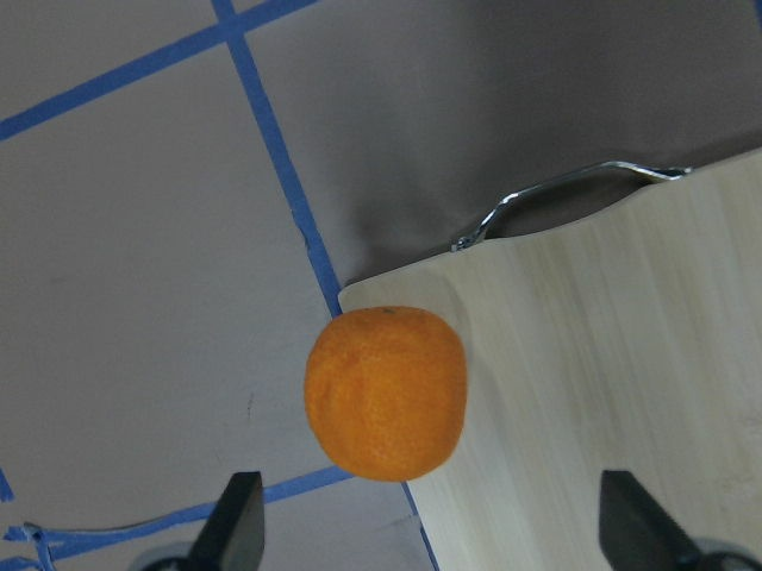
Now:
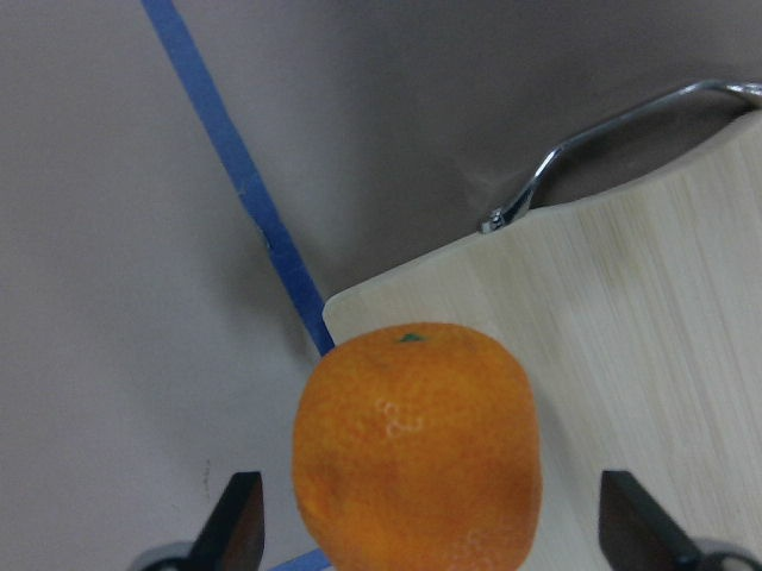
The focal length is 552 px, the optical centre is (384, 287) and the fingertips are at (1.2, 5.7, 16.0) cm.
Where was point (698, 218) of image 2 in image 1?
[602, 256]
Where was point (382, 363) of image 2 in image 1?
[364, 321]
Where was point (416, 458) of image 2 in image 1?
[375, 377]
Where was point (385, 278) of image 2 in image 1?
[382, 277]
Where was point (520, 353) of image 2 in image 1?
[472, 339]
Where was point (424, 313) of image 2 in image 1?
[406, 302]
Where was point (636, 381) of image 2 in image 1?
[554, 368]
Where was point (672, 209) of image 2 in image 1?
[583, 248]
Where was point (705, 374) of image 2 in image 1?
[606, 369]
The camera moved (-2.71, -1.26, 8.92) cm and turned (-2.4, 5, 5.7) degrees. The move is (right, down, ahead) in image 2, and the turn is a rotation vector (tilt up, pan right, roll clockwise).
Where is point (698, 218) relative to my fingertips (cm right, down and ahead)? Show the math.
Same point in image 1: (602, 256)
Lens distortion: small
Corrected for the turn = (602, 256) rotated by (2.4, -5, -5.7) degrees = (544, 215)
Disparity in x = 544 - 698 = -154 px
Pixels from centre = 544 - 384 = 160 px
Depth = (focal length × move right - pixels from centre × move ahead) / disparity = (552 × (-2.71) - 160 × 8.92) / (-154) = (-1495.92 - 1427.2) / (-154) = -2923.12 / (-154) = 19.0 cm
Right of the camera = (x - centre x) × depth / focal length = (698 - 384) × 19.0 / 552 = 10.8 cm
Down from the camera = (y - centre y) × depth / focal length = (218 - 287) × 19.0 / 552 = -2.4 cm
From the fingertips = (right, down, depth) - fingertips = (10.8, -2.4, 19.0) - (1.2, 5.7, 16.0) = (9.6, -8.1, 3.0) cm
Would the fingertips close on that exact spot? no
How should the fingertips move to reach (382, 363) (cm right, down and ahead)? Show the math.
Same point in image 1: (364, 321)
Lens distortion: small
Corrected for the turn = (364, 321) rotated by (2.4, -5, -5.7) degrees = (318, 302)
Disparity in x = 318 - 382 = -64 px
Pixels from centre = 318 - 384 = -66 px
Depth = (focal length × move right - pixels from centre × move ahead) / disparity = (552 × (-2.71) - (-66) × 8.92) / (-64) = (-1495.92 - (-588.72)) / (-64) = -907.2 / (-64) = 14.2 cm
Right of the camera = (x - centre x) × depth / focal length = (382 - 384) × 14.2 / 552 = -0.1 cm
Down from the camera = (y - centre y) × depth / focal length = (363 - 287) × 14.2 / 552 = 2.0 cm
From the fingertips = (right, down, depth) - fingertips = (-0.1, 2.0, 14.2) - (1.2, 5.7, 16.0) = (-1.3, -3.7, -1.8) cm
Would the fingertips close on that exact spot? no
